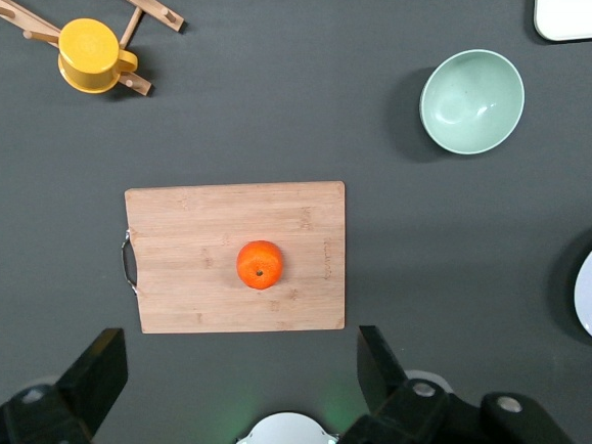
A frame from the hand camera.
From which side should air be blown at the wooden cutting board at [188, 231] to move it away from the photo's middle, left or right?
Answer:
right
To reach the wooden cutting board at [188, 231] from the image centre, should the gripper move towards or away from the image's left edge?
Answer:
towards
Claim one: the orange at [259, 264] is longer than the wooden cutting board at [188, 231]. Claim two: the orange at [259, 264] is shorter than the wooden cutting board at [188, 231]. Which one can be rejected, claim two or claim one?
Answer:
claim one
